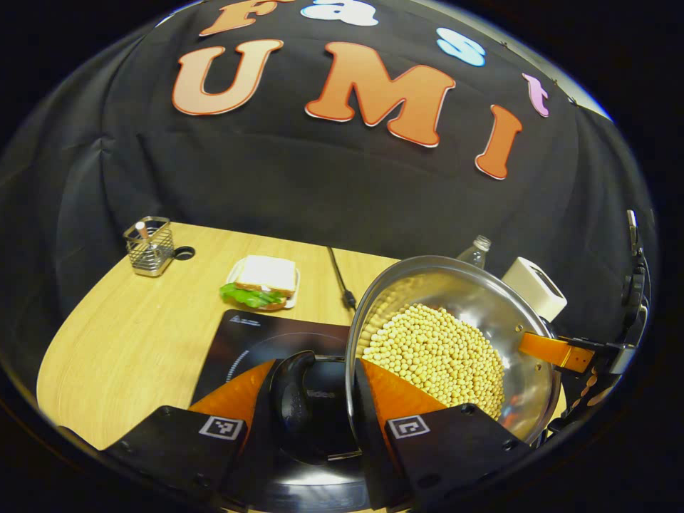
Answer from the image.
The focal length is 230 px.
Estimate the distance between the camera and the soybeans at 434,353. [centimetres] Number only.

20.4

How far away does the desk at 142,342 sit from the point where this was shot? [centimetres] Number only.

23.6

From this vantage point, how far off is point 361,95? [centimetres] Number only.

44.3

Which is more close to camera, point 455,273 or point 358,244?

point 455,273

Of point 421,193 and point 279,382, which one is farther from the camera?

point 421,193

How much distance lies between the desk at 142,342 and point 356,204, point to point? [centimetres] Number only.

64.8

